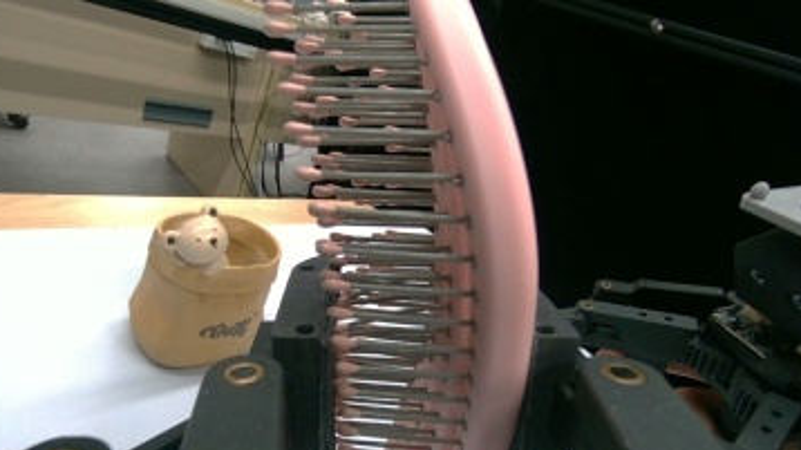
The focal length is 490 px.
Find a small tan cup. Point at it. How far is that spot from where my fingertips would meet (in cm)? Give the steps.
Where the fingertips would meet: pixel (393, 301), depth ≈ 11.4 cm
Small tan cup: pixel (195, 310), depth ≈ 28.1 cm
Forward = object depth - fingertip depth = 28.1 - 11.4 = 16.7 cm
Right of the fingertips ≈ -10.0 cm
Down from the fingertips ≈ 1.6 cm
Straight-line distance = √(forward² + right² + down²) = √(16.7² + (-10.0)² + 1.6²) = 19.5 cm
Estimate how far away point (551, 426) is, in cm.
8.1
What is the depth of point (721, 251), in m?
0.997
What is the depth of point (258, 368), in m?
0.075
